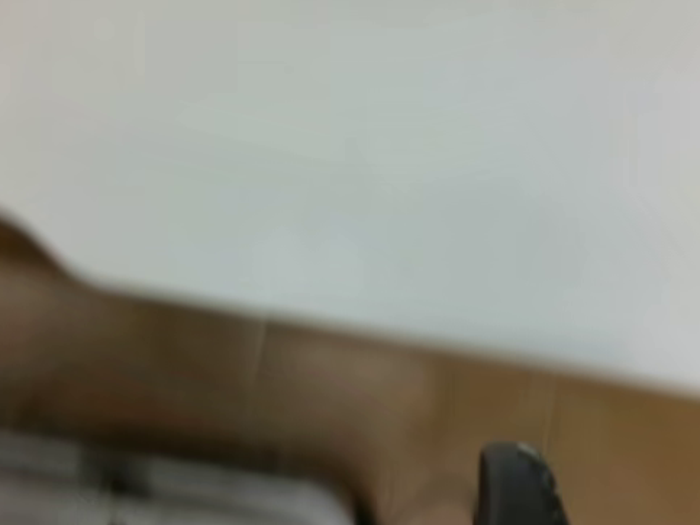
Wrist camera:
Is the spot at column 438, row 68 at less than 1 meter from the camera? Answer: yes
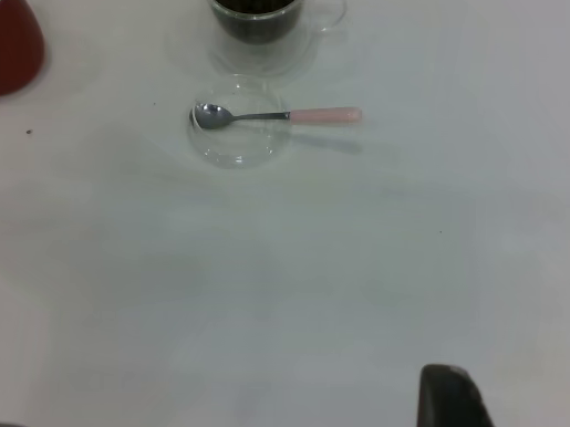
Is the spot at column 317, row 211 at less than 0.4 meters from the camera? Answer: no
